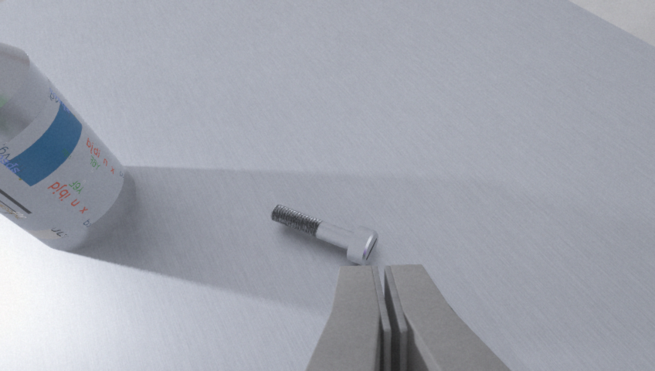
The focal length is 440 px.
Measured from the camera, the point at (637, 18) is 119cm away.
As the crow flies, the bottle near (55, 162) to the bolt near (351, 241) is 15cm.
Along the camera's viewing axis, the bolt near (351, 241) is 22cm out.
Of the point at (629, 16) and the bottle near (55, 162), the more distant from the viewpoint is the point at (629, 16).
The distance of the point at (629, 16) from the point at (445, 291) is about 135cm.
